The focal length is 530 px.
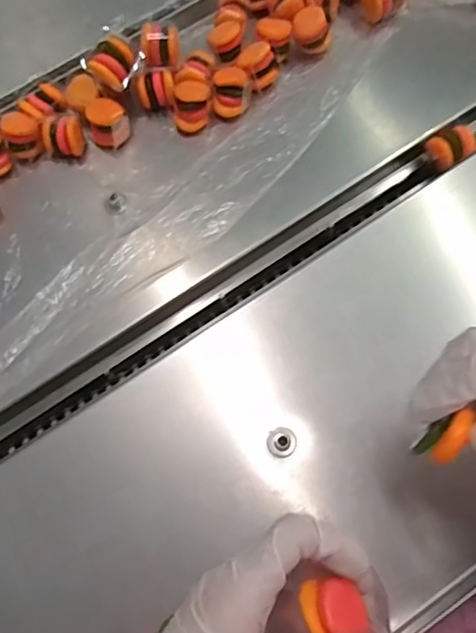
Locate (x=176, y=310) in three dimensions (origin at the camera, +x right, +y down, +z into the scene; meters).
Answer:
(-0.049, -0.005, 0.422)

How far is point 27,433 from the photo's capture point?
0.404 meters

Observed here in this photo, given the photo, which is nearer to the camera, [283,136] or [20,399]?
[20,399]

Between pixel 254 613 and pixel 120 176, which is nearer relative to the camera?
pixel 254 613

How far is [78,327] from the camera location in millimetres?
397

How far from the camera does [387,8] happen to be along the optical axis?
0.464m

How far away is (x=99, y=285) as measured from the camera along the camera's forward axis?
40.5 centimetres

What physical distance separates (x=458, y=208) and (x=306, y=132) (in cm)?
163.3

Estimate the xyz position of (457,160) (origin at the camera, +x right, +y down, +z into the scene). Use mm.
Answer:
(172, -123, 422)

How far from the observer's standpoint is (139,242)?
16.29 inches

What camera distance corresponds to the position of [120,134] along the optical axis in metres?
0.435

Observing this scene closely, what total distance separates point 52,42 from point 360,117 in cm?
59.9

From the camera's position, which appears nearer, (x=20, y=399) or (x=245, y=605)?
(x=245, y=605)

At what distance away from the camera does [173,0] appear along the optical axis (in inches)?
18.88

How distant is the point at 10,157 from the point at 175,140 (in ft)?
0.460

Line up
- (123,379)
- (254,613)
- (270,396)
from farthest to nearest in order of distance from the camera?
1. (270,396)
2. (123,379)
3. (254,613)

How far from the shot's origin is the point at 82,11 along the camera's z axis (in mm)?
470

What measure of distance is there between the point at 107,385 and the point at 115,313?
2.37 inches

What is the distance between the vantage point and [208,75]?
440mm

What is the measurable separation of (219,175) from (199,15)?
177 mm

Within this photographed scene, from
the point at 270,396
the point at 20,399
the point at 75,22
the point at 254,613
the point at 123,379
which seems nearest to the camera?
the point at 254,613

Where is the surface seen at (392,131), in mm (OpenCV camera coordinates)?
(262, -315, 915)

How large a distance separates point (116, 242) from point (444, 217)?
1785 millimetres
